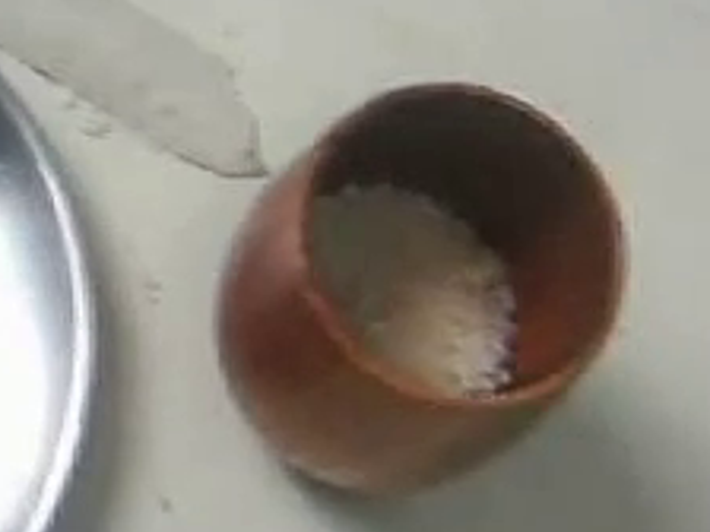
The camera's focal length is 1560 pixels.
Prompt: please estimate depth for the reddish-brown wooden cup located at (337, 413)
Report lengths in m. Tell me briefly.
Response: It's 0.294 m away.

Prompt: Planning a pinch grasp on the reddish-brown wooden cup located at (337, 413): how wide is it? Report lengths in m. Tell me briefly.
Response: I'd estimate 0.084 m.

